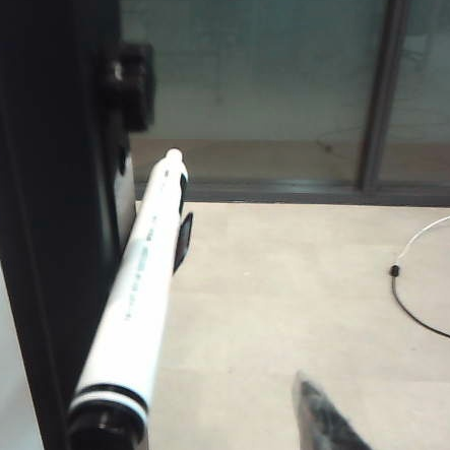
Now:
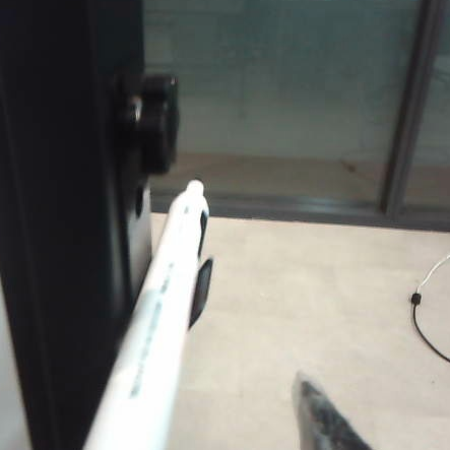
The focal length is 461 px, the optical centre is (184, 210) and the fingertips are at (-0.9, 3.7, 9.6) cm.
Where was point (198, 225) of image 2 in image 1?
[178, 185]
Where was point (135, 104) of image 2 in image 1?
[115, 67]
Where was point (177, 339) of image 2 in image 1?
[167, 279]
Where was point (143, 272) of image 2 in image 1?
[129, 227]
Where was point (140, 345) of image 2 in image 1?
[130, 281]
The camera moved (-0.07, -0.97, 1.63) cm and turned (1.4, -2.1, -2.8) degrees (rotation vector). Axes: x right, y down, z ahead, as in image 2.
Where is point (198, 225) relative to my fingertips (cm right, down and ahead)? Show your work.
Same point in image 1: (178, 185)
Lens distortion: small
Corrected for the turn = (178, 185) rotated by (-1.4, 2.1, 2.8) degrees = (196, 196)
Disparity in y = 196 − 225 = -29 px
Pixels from centre = 196 − 210 = -14 px
Depth = (focal length × move down − pixels from centre × move ahead) ÷ disparity = (461 × (-0.97) − (-14) × 1.63) ÷ (-29) = (-447.17 − (-22.82)) ÷ (-29) = -424.35 ÷ (-29) = 14.6 cm
Right of the camera = (x − centre x) × depth ÷ focal length = (198 − 184) × 14.6 ÷ 461 = 0.4 cm
Down from the camera = (y − centre y) × depth ÷ focal length = (225 − 210) × 14.6 ÷ 461 = 0.5 cm
Offset = (right, down, depth) − fingertips = (0.4, 0.5, 14.6) − (-0.9, 3.7, 9.6) = (1.3, -3.2, 5.0) cm
Between the fingers? no
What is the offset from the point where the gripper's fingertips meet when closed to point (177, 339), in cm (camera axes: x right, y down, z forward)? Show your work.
Same point in image 1: (167, 279)
Lens distortion: small
Corrected for the turn = (167, 279) rotated by (-1.4, 2.1, 2.8) degrees = (180, 290)
Disparity in y = 290 − 339 = -49 px
Pixels from centre = 290 − 210 = 80 px
Depth = (focal length × move down − pixels from centre × move ahead) ÷ disparity = (461 × (-0.97) − 80 × 1.63) ÷ (-49) = (-447.17 − 130.4) ÷ (-49) = -577.57 ÷ (-49) = 11.8 cm
Right of the camera = (x − centre x) × depth ÷ focal length = (177 − 184) × 11.8 ÷ 461 = -0.2 cm
Down from the camera = (y − centre y) × depth ÷ focal length = (339 − 210) × 11.8 ÷ 461 = 3.3 cm
Offset = (right, down, depth) − fingertips = (-0.2, 3.3, 11.8) − (-0.9, 3.7, 9.6) = (0.7, -0.4, 2.2) cm
Between the fingers? no
